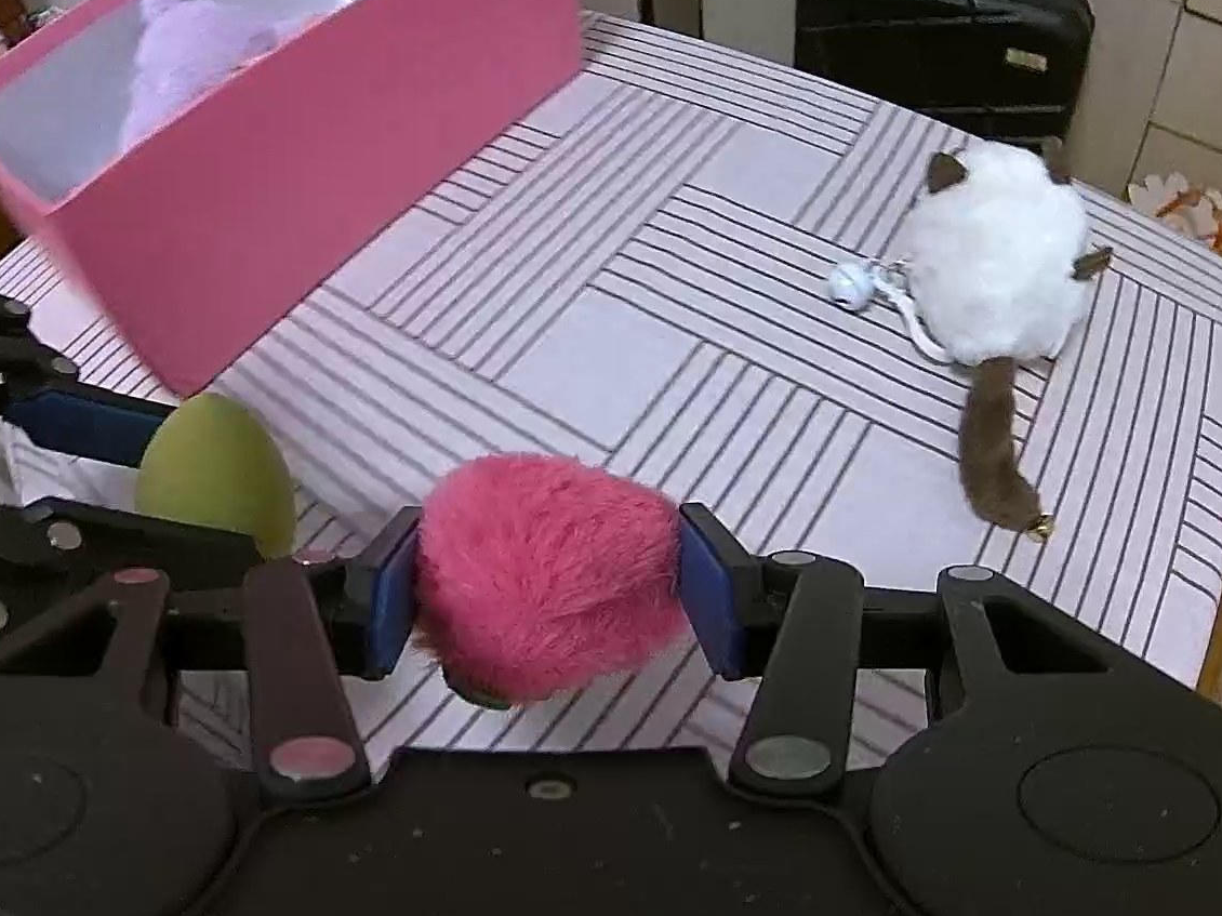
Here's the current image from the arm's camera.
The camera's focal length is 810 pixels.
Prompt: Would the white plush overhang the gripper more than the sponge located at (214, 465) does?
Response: Yes.

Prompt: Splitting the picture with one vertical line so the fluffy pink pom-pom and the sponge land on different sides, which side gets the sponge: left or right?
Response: Left.

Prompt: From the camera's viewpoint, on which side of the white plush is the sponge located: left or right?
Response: Left.

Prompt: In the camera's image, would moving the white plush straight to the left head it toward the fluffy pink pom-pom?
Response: Yes.

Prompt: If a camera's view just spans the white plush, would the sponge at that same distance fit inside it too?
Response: Yes.

